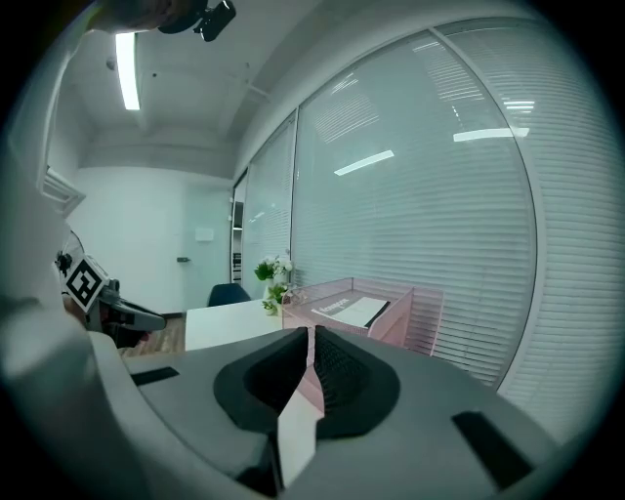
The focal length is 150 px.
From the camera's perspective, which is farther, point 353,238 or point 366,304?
point 353,238

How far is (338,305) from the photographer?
0.39m

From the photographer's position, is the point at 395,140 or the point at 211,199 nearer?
the point at 395,140

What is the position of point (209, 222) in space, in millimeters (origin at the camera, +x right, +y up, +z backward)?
(-1926, 536, -2392)

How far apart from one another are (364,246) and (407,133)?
48.8cm

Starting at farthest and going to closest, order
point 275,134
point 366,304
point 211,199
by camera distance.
point 211,199
point 275,134
point 366,304

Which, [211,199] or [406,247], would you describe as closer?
[406,247]

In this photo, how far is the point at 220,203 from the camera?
2526 millimetres

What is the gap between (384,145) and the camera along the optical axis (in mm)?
492

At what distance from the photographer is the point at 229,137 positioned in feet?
8.47

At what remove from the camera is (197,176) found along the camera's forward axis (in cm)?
222.2

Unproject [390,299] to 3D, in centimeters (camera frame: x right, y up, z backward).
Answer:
(24.4, -15.3, -42.1)

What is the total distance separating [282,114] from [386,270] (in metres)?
1.78

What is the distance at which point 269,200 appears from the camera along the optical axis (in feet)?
4.16

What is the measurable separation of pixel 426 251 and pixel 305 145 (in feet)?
3.16

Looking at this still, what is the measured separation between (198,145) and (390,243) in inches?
148.48

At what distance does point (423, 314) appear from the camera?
0.38 meters

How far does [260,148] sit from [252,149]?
0.40m

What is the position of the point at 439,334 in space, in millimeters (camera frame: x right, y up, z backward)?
(409, -269, -347)

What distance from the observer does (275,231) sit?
3.721 feet

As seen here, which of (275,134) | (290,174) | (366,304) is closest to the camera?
(366,304)

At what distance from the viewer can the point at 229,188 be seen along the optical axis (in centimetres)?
264.4

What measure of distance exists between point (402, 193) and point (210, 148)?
3657mm
